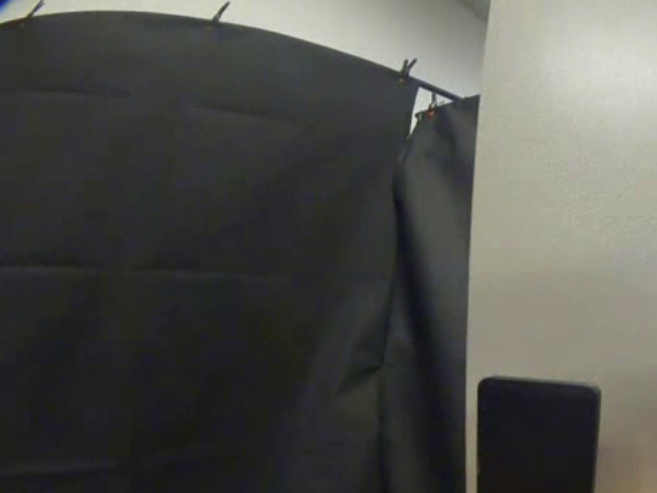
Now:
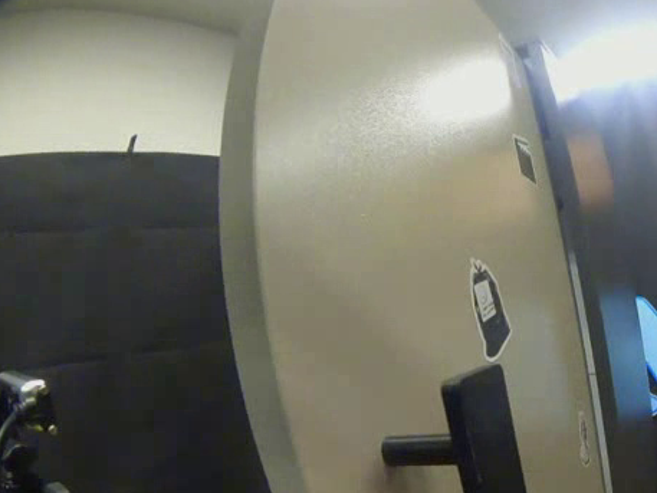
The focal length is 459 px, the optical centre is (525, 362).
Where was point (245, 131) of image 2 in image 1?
moved
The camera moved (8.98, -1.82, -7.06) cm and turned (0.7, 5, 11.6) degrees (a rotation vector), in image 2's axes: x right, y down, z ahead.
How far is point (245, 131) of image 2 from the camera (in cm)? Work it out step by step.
Match in image 1: it moved, so can't triangulate
Depth by eye ≈ 8.8 cm
